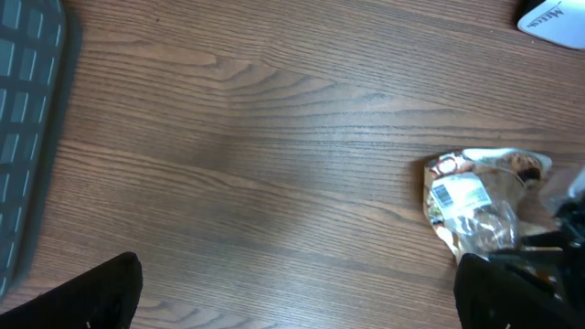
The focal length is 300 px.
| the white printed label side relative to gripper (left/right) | right |
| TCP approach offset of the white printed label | 19 cm |
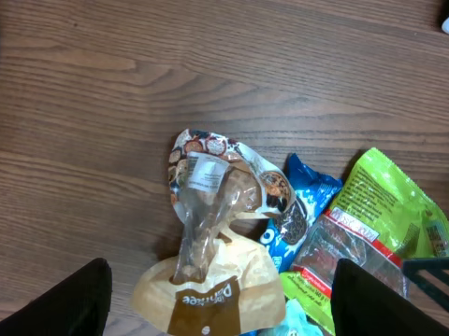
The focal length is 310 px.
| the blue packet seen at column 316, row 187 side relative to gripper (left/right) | right |
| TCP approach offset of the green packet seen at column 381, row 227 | 17 cm |
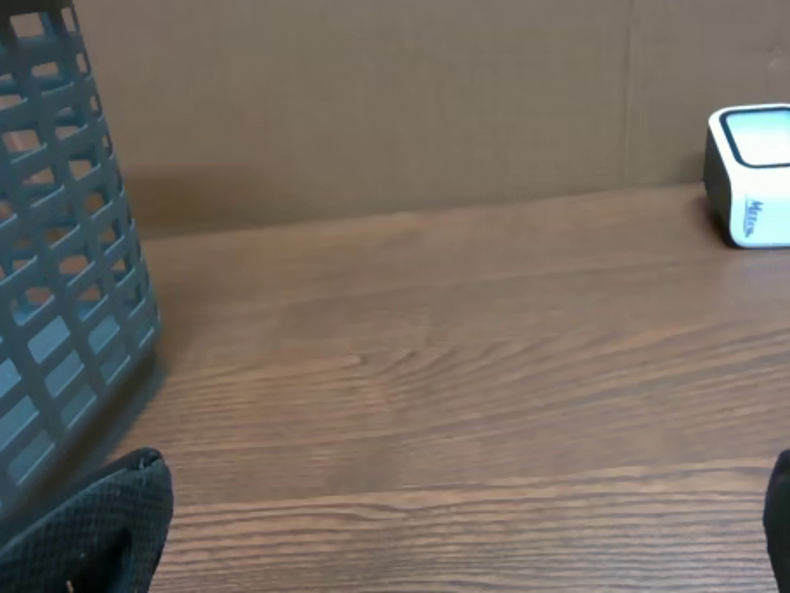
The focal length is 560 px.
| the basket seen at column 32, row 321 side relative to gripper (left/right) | left |
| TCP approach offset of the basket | 16 cm |
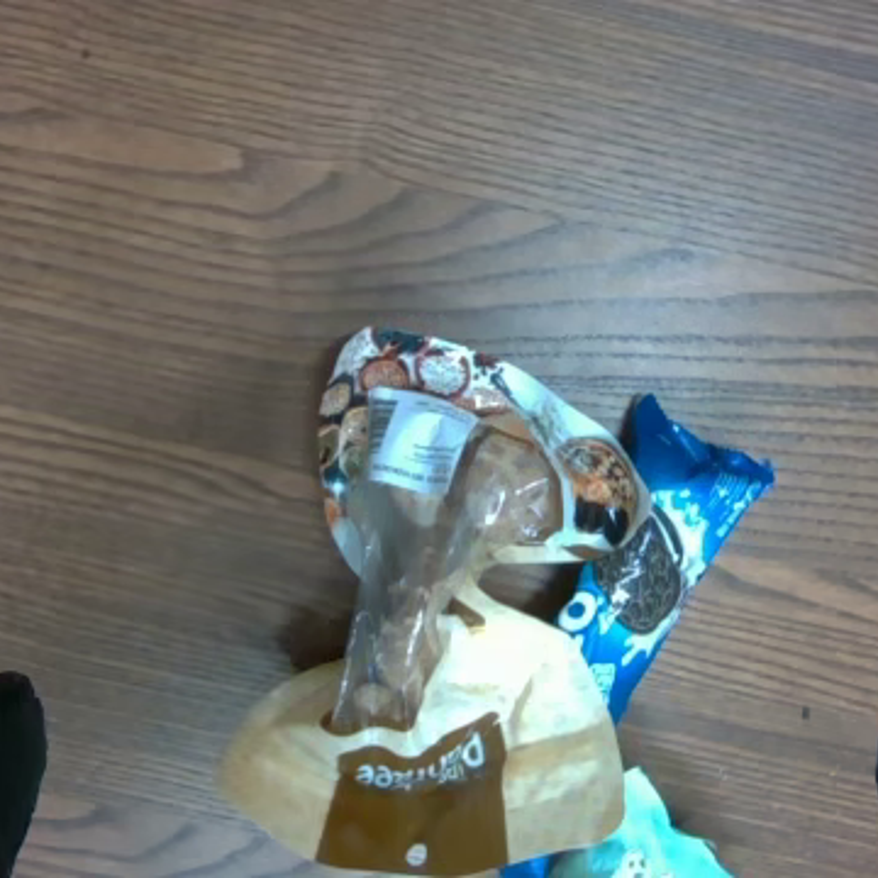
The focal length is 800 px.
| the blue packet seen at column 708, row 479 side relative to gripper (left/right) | right |
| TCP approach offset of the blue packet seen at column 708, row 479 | 19 cm |
